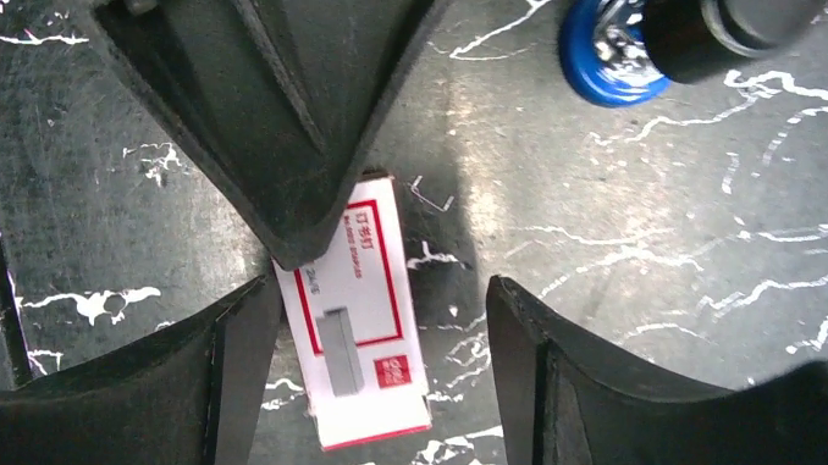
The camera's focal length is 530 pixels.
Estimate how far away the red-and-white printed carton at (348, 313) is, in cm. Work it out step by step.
Actual size: about 3.6 cm
Opposite edges: (290, 324), (412, 302)
Size in pixels = sqrt((412 - 290)^2 + (324 - 302)^2) = 124 px
Distance = focal length * actual size / size in pixels = 530 * 3.6 / 124 = 15.4 cm
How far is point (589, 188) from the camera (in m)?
0.170
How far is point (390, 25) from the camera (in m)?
0.102
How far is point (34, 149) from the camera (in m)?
0.157
